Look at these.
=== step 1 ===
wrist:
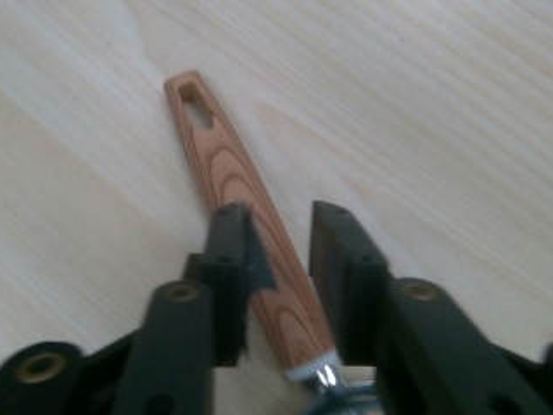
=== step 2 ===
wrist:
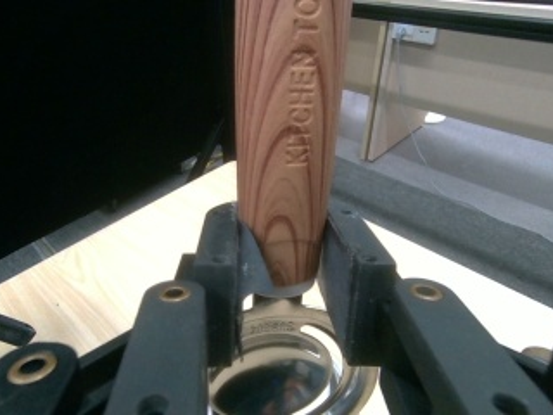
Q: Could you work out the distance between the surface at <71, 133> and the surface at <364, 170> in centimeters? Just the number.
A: 131.5
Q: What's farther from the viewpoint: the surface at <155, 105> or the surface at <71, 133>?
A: surface at <155, 105>
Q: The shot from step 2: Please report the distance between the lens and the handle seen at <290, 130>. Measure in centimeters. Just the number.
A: 8.3
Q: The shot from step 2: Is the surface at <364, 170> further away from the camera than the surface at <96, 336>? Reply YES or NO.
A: YES
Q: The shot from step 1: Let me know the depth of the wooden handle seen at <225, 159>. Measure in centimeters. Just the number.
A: 15.0
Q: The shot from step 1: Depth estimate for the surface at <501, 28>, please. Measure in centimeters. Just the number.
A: 17.7
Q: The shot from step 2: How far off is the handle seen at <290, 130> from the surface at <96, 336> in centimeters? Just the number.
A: 42.5
